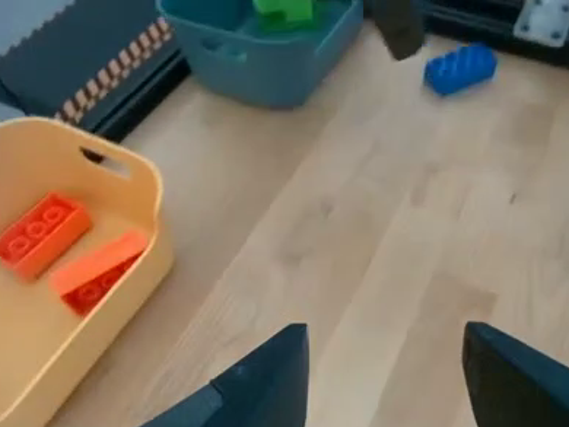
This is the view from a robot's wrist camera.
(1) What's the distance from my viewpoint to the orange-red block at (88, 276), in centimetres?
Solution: 31 centimetres or so.
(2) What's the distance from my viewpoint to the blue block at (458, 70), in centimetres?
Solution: 44 centimetres or so.
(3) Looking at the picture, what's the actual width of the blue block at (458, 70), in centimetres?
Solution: 4 centimetres
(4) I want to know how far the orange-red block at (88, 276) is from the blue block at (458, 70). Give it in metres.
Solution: About 0.36 metres, straight-line.
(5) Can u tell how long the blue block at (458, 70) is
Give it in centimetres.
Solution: It measures roughly 7 centimetres.
